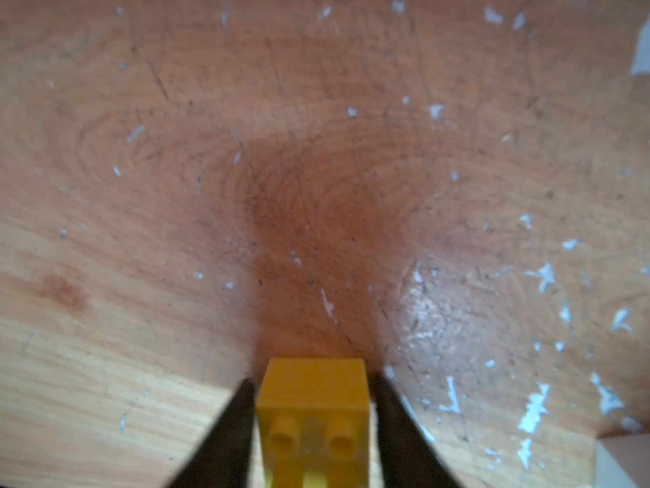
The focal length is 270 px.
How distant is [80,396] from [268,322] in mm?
85

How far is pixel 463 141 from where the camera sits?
70mm

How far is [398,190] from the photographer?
74 millimetres

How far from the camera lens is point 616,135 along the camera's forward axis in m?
0.068

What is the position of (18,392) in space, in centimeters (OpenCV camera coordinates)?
(-12.3, 5.5, 10.5)

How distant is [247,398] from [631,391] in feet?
0.405

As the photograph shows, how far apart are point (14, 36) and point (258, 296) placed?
88mm

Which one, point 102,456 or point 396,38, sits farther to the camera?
point 102,456

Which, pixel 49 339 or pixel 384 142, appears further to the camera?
pixel 49 339

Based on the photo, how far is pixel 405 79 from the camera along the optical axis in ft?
0.214

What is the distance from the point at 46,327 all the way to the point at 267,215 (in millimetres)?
92

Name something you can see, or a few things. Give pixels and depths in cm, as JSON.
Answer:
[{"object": "yellow lego brick", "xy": [314, 393], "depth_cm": 8.1}]

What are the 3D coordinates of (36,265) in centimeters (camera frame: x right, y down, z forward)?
(-9.4, 0.7, 8.5)

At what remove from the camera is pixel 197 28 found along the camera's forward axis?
0.062 m

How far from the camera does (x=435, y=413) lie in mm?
101

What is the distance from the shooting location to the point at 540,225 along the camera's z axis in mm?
76

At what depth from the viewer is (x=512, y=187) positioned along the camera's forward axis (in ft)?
0.240

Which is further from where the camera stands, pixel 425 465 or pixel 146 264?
pixel 146 264
